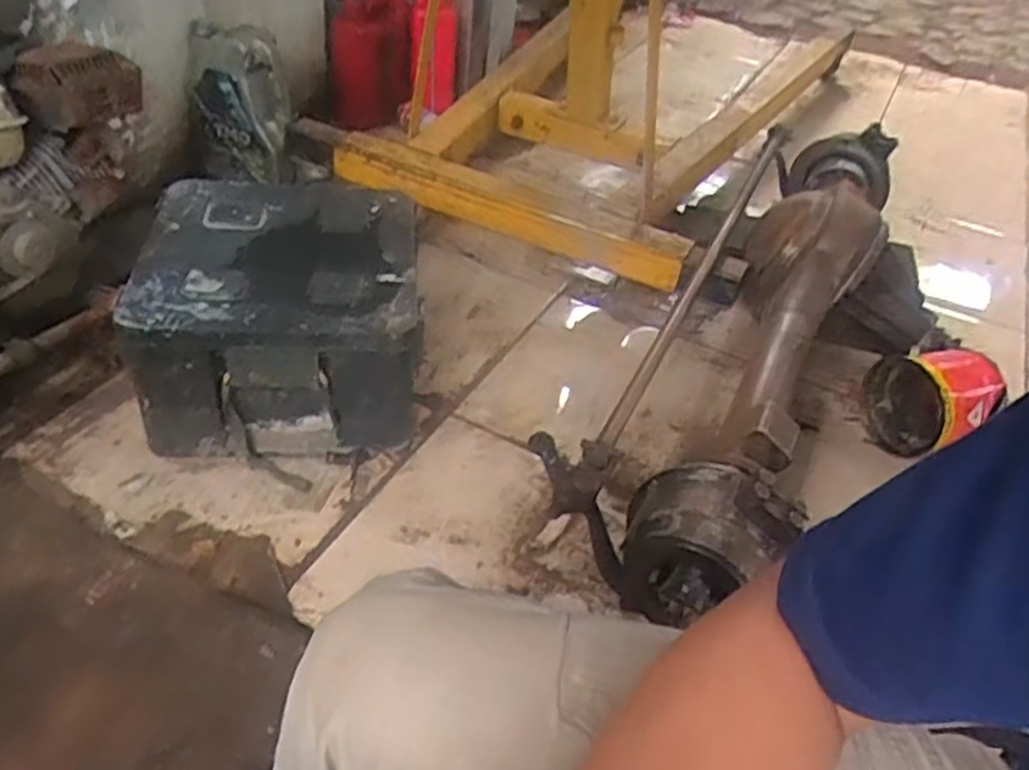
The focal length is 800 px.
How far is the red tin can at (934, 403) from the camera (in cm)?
124.2
